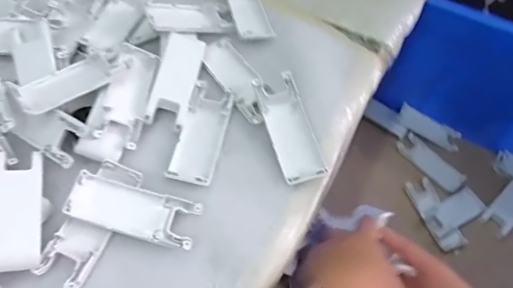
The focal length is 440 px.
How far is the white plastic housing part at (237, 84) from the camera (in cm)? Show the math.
Edge pixels: (205, 50), (263, 121)
Physical size ≈ 9.3 cm
Size in pixels = √((263 − 205)² + (121 − 50)²) = 92 px
Distance = focal length × physical size ÷ size in pixels = 440 × 9.3 ÷ 92 = 44.5 cm
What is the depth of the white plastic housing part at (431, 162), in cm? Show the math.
Edge pixels: (398, 141), (457, 189)
Physical size ≈ 12.4 cm
Size in pixels = √((457 − 398)² + (189 − 141)²) = 76 px
Distance = focal length × physical size ÷ size in pixels = 440 × 12.4 ÷ 76 = 71.8 cm
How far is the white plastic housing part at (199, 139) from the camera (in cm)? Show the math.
Edge pixels: (226, 93), (198, 185)
Physical size ≈ 8.9 cm
Size in pixels = √((226 − 198)² + (185 − 93)²) = 96 px
Distance = focal length × physical size ÷ size in pixels = 440 × 8.9 ÷ 96 = 40.8 cm
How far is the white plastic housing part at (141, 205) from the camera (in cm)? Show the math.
Edge pixels: (64, 204), (193, 242)
Physical size ≈ 10.9 cm
Size in pixels = √((193 − 64)² + (242 − 204)²) = 134 px
Distance = focal length × physical size ÷ size in pixels = 440 × 10.9 ÷ 134 = 35.8 cm
